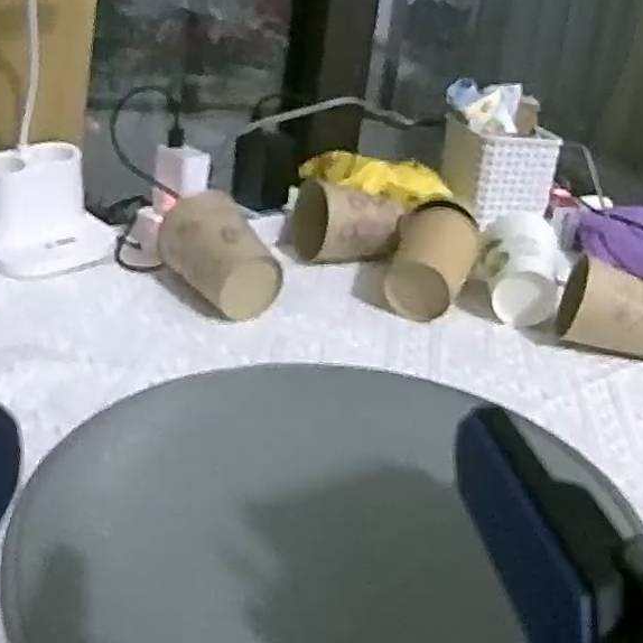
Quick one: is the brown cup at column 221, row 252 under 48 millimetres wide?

no

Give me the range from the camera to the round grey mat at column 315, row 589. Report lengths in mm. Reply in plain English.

263 millimetres from the camera.

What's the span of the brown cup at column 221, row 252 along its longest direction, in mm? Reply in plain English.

Estimated 100 millimetres.

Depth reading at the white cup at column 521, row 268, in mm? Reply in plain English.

It's about 497 millimetres away.

